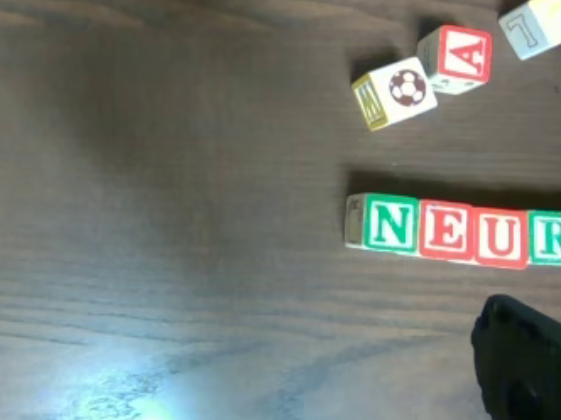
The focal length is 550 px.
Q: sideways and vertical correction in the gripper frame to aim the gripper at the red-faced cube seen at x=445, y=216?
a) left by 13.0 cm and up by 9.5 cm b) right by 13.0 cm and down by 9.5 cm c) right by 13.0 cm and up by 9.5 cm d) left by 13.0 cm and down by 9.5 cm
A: b
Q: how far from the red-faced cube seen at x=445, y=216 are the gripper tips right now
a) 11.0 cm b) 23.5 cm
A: b
